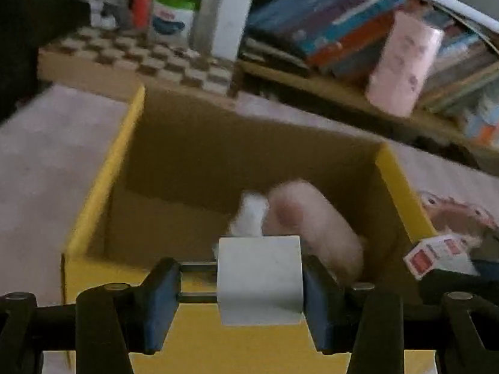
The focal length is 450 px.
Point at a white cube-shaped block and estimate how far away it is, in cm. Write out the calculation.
Position in the image: (262, 279)
Edges: (258, 236), (260, 325)
Apparent size = √((260 - 258)² + (325 - 236)²) = 89 px
Real size ≈ 2.8 cm
Distance = focal length · real size / apparent size = 450 · 2.8 / 89 = 14.2 cm
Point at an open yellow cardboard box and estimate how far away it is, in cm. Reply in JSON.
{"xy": [97, 201], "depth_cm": 24.2}
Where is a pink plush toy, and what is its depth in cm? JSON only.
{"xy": [322, 219], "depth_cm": 36.8}
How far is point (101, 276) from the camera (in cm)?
20.5
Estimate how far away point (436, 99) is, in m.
0.777
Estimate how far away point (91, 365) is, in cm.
6.7
